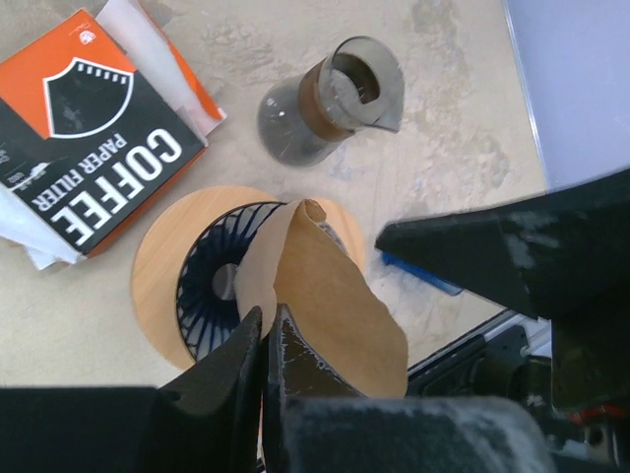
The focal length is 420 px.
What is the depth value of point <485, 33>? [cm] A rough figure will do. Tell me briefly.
About 60 centimetres.
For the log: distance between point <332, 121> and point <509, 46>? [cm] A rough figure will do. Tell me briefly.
Approximately 43 centimetres.
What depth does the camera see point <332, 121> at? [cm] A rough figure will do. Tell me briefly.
The camera is 35 centimetres from point <332, 121>.
